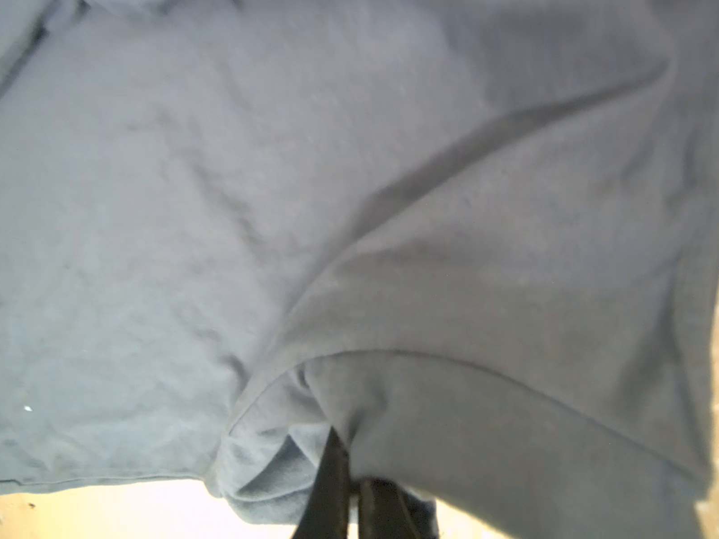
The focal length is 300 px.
The spot at pixel (x=208, y=19) sits 14.8 cm from the camera.
The distance separating the spot at pixel (x=112, y=115) and the spot at pixel (x=451, y=56) is roughly 18.8 cm.
Looking at the spot at pixel (x=130, y=145) and the spot at pixel (x=290, y=25), the camera sits closer to the spot at pixel (x=290, y=25).
The depth of the spot at pixel (x=215, y=276) is 16.5 cm.
